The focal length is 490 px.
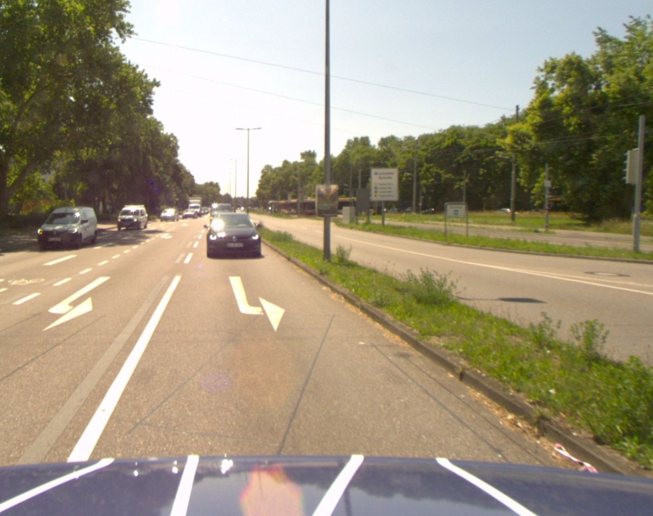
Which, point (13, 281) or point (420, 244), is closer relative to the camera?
point (13, 281)

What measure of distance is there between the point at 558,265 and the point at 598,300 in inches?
276

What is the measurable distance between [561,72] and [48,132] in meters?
36.1

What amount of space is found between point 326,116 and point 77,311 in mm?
8219

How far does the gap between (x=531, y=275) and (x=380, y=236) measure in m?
17.7

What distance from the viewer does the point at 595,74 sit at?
40.7 meters

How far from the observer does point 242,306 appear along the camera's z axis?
840 cm

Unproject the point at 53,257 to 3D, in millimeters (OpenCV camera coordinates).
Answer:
(-9932, 91, 15758)

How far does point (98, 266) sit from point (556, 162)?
4072cm

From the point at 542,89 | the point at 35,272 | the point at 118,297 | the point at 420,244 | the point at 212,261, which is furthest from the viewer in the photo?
the point at 542,89

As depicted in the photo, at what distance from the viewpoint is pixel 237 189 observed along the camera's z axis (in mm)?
70644

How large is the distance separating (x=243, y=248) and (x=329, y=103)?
5.62 metres

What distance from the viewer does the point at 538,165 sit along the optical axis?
4648 centimetres

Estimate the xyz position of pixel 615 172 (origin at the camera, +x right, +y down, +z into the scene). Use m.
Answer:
(20.71, -6.74, 44.03)

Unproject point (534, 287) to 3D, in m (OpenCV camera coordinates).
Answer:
(4.12, 0.57, 12.09)

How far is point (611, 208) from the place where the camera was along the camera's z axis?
44802 millimetres

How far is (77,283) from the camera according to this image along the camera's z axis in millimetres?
10292

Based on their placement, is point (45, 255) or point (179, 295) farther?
point (45, 255)

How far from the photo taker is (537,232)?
36.3m

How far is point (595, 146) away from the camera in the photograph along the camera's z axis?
44075 mm

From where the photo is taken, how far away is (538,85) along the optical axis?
42581 mm

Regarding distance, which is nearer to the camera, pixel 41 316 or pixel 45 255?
pixel 41 316

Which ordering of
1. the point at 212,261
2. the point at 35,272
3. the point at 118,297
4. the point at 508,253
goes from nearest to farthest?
1. the point at 118,297
2. the point at 35,272
3. the point at 212,261
4. the point at 508,253
